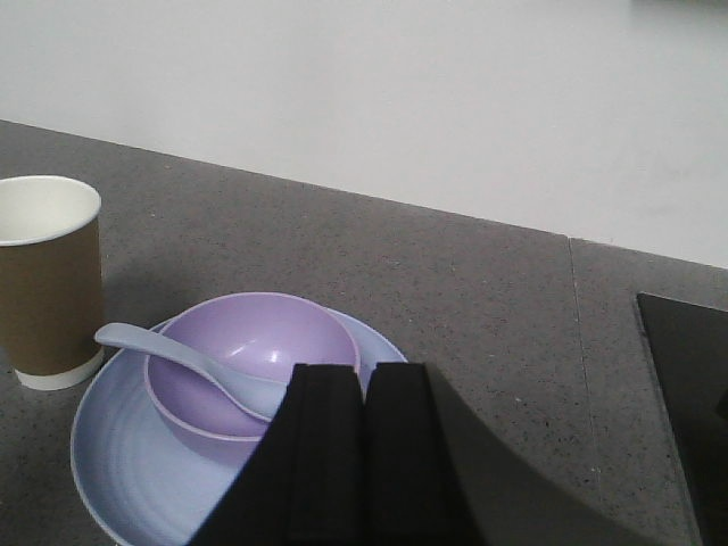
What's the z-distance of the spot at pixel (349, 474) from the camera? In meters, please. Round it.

It's 0.08 meters away.

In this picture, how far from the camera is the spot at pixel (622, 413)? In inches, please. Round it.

Depth: 17 inches.

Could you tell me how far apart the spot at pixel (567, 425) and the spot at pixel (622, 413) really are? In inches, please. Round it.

They're about 2 inches apart.

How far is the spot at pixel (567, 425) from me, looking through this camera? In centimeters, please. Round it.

The spot at pixel (567, 425) sits about 42 centimeters away.

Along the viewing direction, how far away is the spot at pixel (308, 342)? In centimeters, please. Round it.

Depth: 41 centimeters.

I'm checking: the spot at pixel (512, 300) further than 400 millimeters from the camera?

yes

